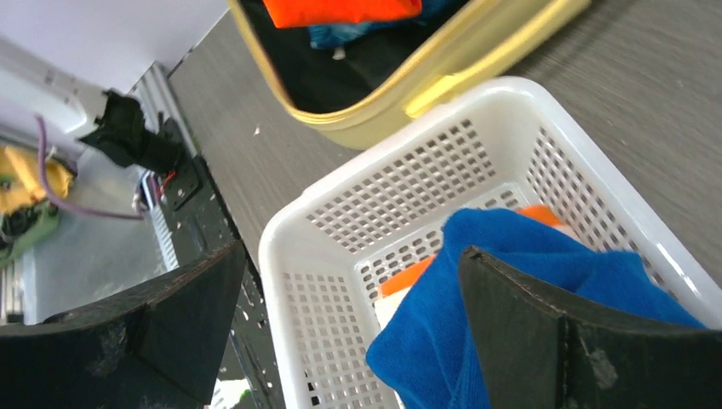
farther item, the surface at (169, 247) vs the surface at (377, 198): surface at (169, 247)
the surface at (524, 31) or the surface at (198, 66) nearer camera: surface at (524, 31)
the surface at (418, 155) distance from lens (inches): 11.9
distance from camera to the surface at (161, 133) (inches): 26.3
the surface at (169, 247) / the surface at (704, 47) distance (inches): 26.1
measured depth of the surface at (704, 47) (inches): 12.0
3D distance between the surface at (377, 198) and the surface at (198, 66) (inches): 22.0
